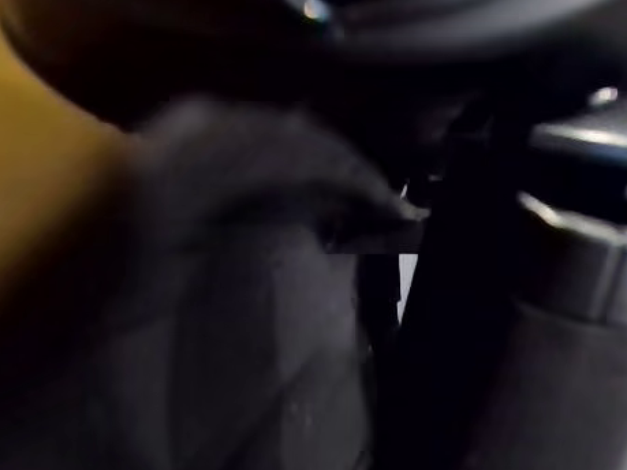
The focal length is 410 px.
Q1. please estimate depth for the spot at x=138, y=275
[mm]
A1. 60

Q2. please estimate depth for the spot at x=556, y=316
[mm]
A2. 43

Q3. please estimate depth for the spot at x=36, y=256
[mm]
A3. 94

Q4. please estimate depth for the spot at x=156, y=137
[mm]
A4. 61

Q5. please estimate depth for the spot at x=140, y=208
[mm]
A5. 59

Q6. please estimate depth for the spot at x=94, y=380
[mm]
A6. 55

